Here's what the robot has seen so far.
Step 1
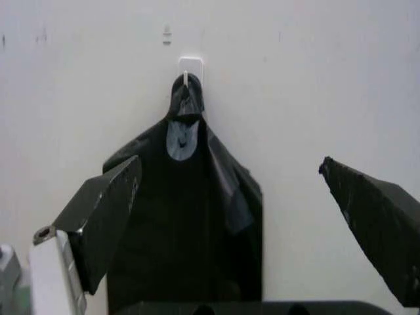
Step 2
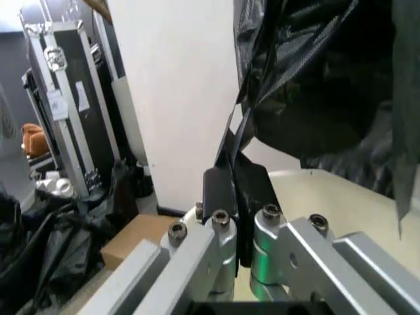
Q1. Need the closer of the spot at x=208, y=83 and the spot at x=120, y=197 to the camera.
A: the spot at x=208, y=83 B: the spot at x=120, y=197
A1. A: the spot at x=208, y=83

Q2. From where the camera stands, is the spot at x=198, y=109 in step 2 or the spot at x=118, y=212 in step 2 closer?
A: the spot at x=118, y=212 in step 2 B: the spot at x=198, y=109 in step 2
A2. B: the spot at x=198, y=109 in step 2

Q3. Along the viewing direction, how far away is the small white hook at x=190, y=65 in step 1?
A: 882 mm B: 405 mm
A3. B: 405 mm

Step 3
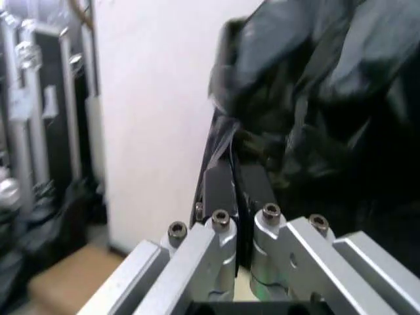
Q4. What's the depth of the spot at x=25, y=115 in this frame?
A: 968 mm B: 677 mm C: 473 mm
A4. A: 968 mm

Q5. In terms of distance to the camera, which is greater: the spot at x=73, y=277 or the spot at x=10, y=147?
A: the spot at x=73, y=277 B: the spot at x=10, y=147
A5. B: the spot at x=10, y=147

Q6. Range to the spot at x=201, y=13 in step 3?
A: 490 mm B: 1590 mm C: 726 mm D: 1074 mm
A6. A: 490 mm

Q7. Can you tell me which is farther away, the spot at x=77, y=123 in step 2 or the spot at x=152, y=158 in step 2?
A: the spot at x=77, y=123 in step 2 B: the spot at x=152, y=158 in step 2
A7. A: the spot at x=77, y=123 in step 2

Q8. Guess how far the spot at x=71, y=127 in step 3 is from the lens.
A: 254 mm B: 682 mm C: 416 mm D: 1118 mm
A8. D: 1118 mm

